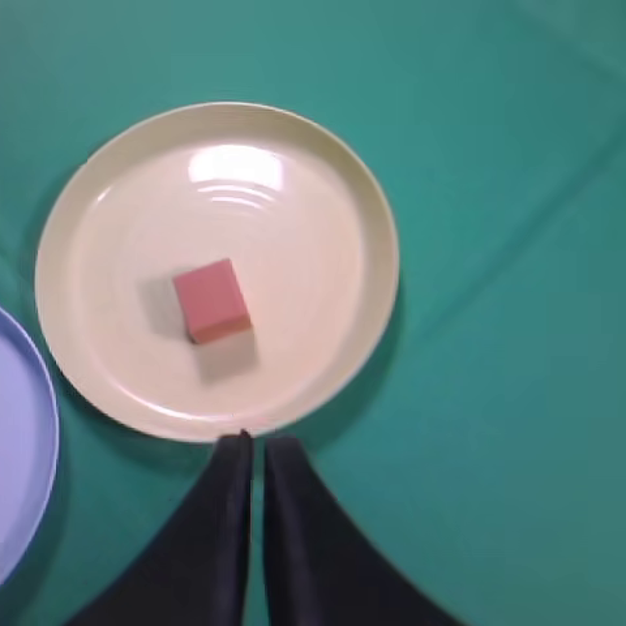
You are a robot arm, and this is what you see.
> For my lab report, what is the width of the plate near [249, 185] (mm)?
About 199 mm, judging by the image.
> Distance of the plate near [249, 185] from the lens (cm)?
Roughly 38.3 cm from the viewpoint.
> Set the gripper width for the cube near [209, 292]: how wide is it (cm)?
The cube near [209, 292]: about 3.1 cm.
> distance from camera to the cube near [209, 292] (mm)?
I'd say 329 mm.
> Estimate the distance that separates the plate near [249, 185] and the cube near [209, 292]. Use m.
Roughly 0.086 m.
